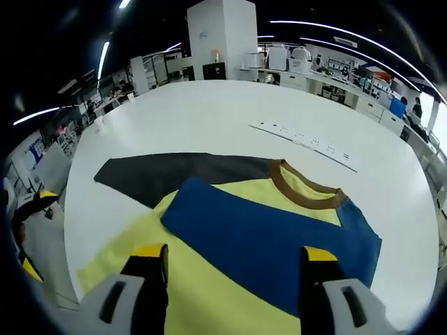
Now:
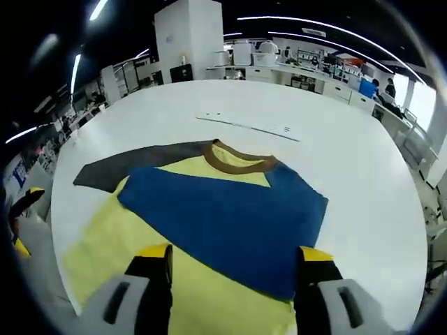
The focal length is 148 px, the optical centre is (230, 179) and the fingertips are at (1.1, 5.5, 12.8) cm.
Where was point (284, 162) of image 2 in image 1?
[349, 197]
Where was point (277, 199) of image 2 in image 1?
[347, 241]
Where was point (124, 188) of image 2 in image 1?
[171, 207]
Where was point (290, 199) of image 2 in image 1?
[356, 241]
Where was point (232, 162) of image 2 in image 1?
[304, 192]
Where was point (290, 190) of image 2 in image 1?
[357, 231]
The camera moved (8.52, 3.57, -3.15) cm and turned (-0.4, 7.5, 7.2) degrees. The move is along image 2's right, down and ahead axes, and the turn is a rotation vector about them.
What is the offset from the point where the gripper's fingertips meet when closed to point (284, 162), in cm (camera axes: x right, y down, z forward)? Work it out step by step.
Same point in image 1: (349, 197)
Lens distortion: too large to triangulate
Estimated depth: about 25.1 cm
Right of the camera: about 9.6 cm
Down from the camera: about -2.9 cm
Offset = (right, down, depth) - fingertips = (9.6, -2.9, 25.1) - (1.1, 5.5, 12.8) = (8.5, -8.4, 12.3) cm
Between the fingers? no
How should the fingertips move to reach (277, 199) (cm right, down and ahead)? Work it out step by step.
Same point in image 1: (347, 241)
Lens distortion: too large to triangulate
Estimated depth: about 19.4 cm
Right of the camera: about 6.4 cm
Down from the camera: about 2.9 cm
Offset = (right, down, depth) - fingertips = (6.4, 2.9, 19.4) - (1.1, 5.5, 12.8) = (5.3, -2.6, 6.6) cm
Between the fingers? no
